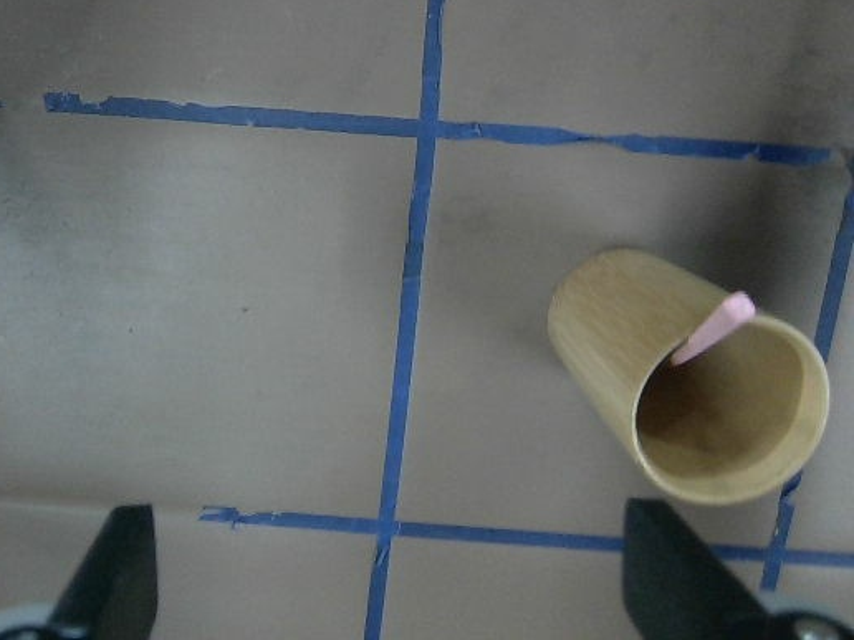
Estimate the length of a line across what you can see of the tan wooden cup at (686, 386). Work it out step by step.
Physical size ~ 14.0 cm
Endpoints: (549, 313), (809, 452)
Size in pixels = sqrt((809 - 549)**2 + (452 - 313)**2) = 295 px
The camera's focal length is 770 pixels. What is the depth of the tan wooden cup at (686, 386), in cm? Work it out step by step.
Distance = focal length * physical size / size in pixels = 770 * 14.0 / 295 = 36.5 cm
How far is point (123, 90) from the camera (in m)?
0.414
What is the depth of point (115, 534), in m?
0.131
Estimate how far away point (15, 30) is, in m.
0.409
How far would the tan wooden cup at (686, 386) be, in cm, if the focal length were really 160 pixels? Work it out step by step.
Distance = focal length * physical size / size in pixels = 160 * 14.0 / 295 = 7.6 cm
